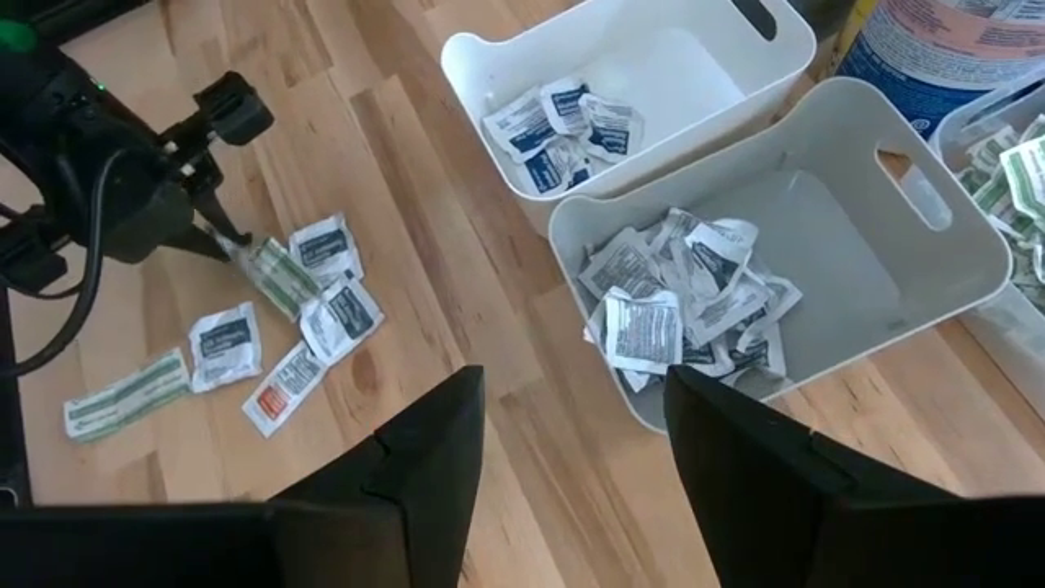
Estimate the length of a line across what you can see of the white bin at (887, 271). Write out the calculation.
Real size ≈ 14.5 cm
Edge pixels: (733, 147), (834, 369)
Size in pixels = √((834 - 733)² + (369 - 147)²) = 244 px
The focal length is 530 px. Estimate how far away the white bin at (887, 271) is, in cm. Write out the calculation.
Depth = focal length · real size / size in pixels = 530 · 14.5 / 244 = 31.5 cm
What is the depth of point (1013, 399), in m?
0.296
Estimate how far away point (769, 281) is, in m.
0.320
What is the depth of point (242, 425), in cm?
35.9
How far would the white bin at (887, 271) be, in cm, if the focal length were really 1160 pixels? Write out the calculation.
Depth = focal length · real size / size in pixels = 1160 · 14.5 / 244 = 68.9 cm
